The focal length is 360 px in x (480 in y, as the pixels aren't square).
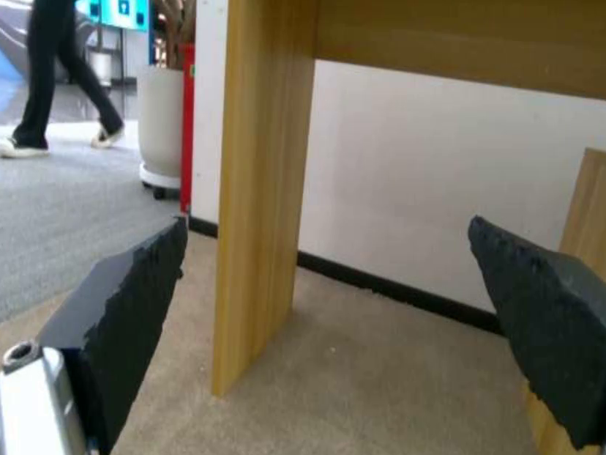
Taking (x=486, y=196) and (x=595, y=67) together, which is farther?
(x=486, y=196)

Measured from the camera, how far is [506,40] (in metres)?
0.855

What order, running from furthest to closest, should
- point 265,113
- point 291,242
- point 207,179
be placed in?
1. point 207,179
2. point 291,242
3. point 265,113

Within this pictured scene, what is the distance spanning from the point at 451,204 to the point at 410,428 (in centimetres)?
67.3

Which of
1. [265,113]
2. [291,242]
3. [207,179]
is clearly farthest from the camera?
[207,179]

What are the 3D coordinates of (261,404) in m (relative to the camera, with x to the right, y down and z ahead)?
(-0.094, 0.302, 0.811)

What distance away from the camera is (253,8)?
0.655 metres

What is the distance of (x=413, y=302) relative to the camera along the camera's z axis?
138.3cm

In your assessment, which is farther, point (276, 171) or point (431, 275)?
point (431, 275)

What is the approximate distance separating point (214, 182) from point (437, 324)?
0.984m

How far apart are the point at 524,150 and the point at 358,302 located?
26.36 inches

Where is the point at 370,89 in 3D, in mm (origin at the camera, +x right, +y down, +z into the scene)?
(247, -377, 1307)

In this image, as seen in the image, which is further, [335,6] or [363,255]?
[363,255]

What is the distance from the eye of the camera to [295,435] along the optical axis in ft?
2.474

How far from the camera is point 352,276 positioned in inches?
57.04

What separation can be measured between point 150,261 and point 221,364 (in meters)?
0.731

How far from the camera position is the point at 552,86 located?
2.745ft

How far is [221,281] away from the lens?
29.82 inches

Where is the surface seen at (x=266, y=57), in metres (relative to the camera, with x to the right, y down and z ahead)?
(-0.074, -0.262, 0.736)

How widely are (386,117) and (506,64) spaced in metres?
0.478

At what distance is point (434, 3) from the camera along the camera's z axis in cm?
89.3

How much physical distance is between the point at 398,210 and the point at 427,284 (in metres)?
0.242

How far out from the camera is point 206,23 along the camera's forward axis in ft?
4.691
